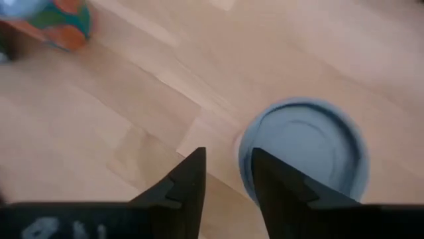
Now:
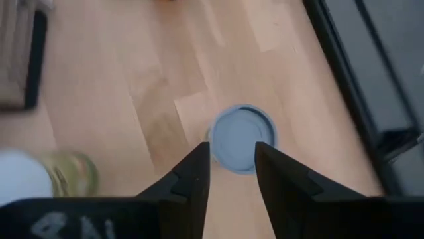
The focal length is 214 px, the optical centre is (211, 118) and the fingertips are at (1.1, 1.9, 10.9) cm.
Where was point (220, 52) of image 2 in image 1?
[188, 53]
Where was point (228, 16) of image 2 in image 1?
[156, 4]
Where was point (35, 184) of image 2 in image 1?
out of view
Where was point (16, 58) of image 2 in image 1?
out of view
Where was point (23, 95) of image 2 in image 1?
out of view
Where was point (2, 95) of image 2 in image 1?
out of view
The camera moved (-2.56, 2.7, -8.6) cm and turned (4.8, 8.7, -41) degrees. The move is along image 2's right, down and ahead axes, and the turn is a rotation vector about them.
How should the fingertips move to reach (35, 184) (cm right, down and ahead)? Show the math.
Match in image 1: out of view, so can't triangulate
Depth ≈ 14.5 cm
Right of the camera ≈ -12.1 cm
Down from the camera ≈ 4.5 cm
Offset = (right, down, depth) - fingertips = (-12.1, 4.5, 14.5) - (1.1, 1.9, 10.9) = (-13.2, 2.6, 3.6) cm
Between the fingers? no
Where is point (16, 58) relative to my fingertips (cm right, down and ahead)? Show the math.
Match in image 1: out of view, so can't triangulate
Depth ≈ 21.0 cm
Right of the camera ≈ -19.4 cm
Down from the camera ≈ -6.0 cm
Offset = (right, down, depth) - fingertips = (-19.4, -6.0, 21.0) - (1.1, 1.9, 10.9) = (-20.5, -7.9, 10.1) cm
Between the fingers? no
